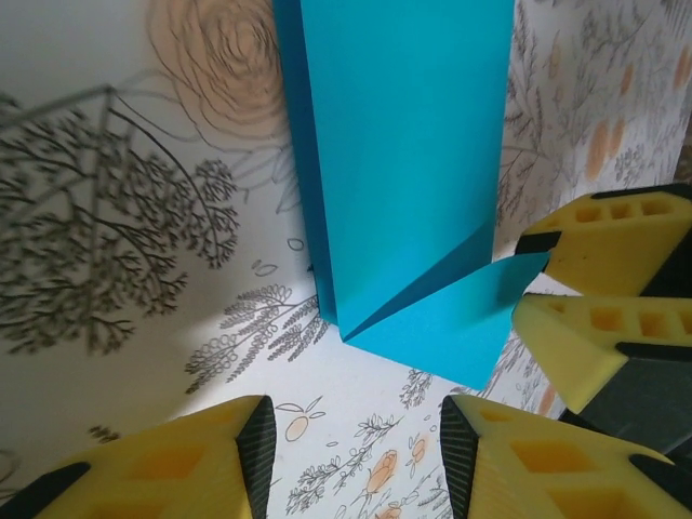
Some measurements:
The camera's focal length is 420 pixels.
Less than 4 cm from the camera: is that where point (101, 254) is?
No.

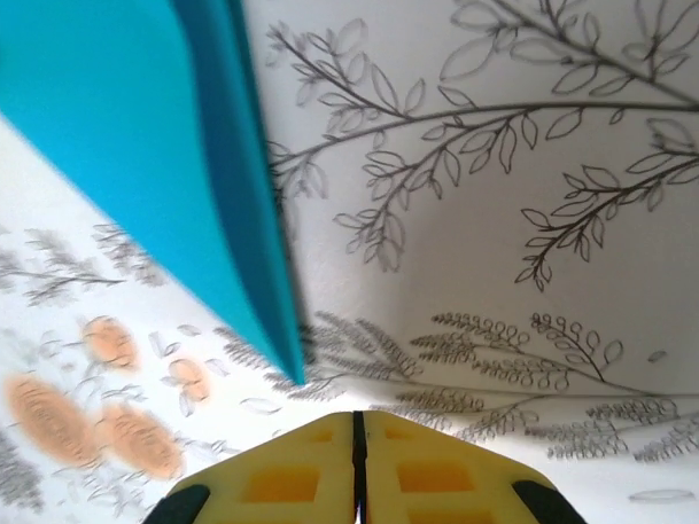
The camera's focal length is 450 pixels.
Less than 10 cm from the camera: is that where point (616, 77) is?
Yes.

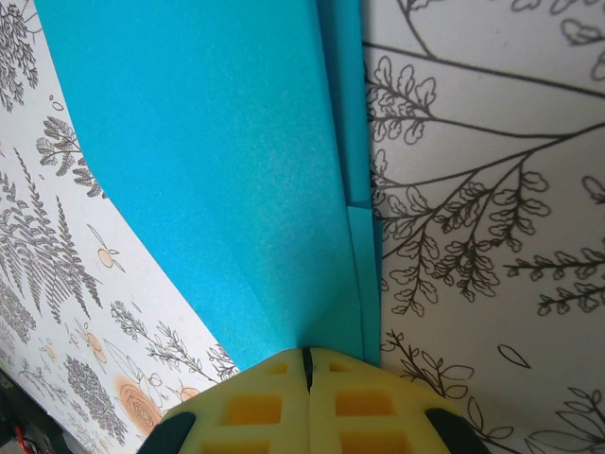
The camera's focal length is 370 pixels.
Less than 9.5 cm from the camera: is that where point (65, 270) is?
No.

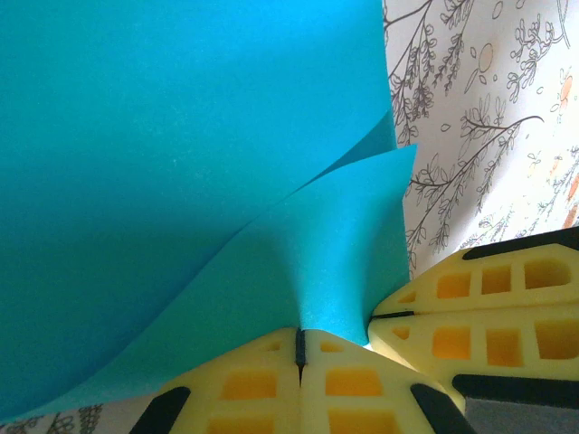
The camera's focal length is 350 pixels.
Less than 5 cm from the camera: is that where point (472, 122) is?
No.

